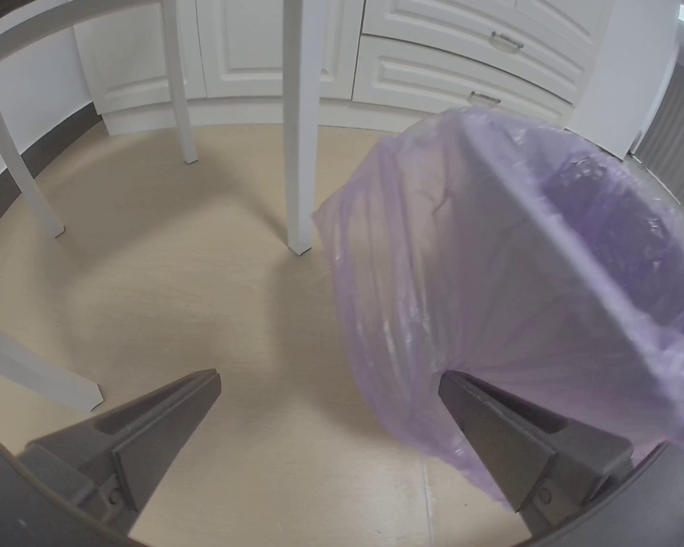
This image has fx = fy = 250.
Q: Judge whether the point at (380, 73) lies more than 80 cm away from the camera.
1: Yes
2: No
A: 2
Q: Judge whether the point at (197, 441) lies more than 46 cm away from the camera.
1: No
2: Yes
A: 1
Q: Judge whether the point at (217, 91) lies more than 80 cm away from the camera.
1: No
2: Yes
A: 1
